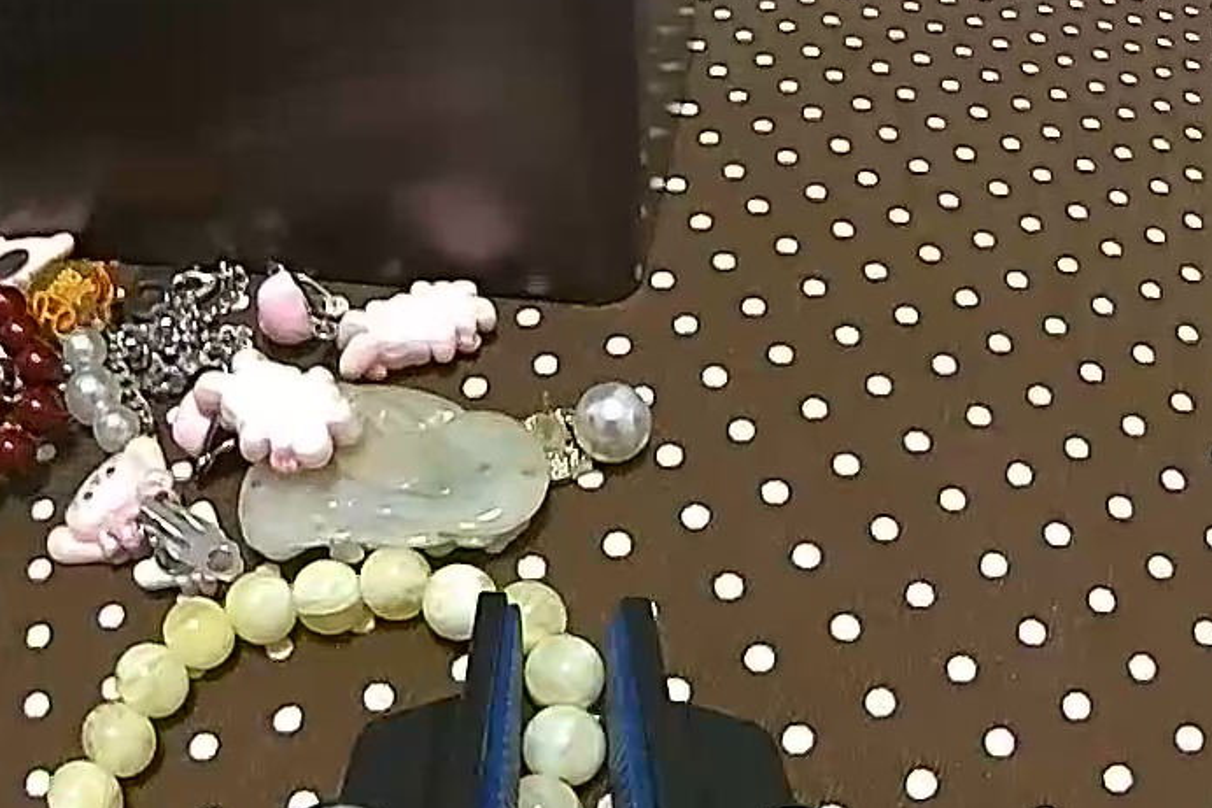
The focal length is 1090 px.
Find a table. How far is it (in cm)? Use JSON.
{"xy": [999, 272], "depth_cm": 17.7}
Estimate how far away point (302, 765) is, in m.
0.124
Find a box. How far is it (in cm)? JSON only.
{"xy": [316, 79], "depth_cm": 15.8}
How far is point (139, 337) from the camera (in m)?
0.174
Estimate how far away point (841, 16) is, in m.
0.244
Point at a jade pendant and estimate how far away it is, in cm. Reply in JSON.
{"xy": [421, 474], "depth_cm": 14.3}
